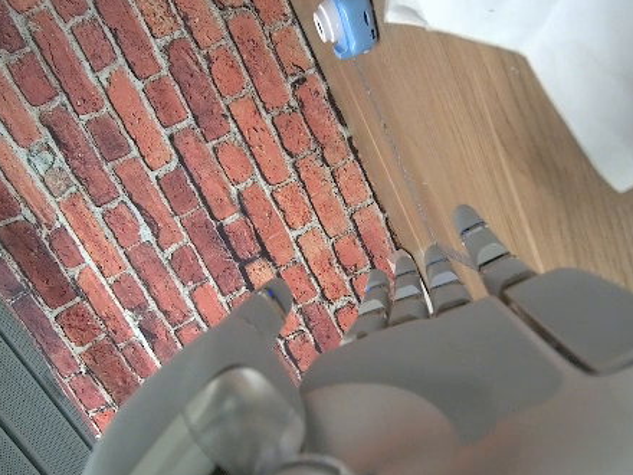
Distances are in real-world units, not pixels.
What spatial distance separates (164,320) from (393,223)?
56.2 cm

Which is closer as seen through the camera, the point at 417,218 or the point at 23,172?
the point at 417,218

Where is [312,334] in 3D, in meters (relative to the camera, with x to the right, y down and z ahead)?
(-0.005, 0.217, 0.779)

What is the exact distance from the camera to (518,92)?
17.4 centimetres

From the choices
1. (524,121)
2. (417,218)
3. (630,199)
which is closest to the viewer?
(630,199)

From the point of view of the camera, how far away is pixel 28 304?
750 millimetres

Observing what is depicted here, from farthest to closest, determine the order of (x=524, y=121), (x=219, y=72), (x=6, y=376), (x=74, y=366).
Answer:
(x=6, y=376) → (x=74, y=366) → (x=219, y=72) → (x=524, y=121)

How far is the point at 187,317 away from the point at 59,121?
0.444 m

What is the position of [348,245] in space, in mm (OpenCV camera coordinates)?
(79, 17, 748)

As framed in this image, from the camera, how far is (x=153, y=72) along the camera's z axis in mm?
685

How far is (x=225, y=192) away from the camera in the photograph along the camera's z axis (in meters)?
0.722

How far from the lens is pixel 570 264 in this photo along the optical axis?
194 millimetres

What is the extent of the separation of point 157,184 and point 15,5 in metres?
0.378

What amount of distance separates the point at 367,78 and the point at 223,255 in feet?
1.578

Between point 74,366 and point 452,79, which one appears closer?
point 452,79

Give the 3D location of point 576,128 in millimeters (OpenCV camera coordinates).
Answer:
(128, -49, 145)

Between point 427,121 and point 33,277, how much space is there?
0.852m

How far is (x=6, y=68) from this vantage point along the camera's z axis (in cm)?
69.1

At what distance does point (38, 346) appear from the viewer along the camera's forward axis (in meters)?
0.768

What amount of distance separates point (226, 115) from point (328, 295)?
42.7 cm

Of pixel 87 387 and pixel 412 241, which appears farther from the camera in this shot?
pixel 87 387

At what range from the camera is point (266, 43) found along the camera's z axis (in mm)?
678

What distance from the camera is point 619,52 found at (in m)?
0.112
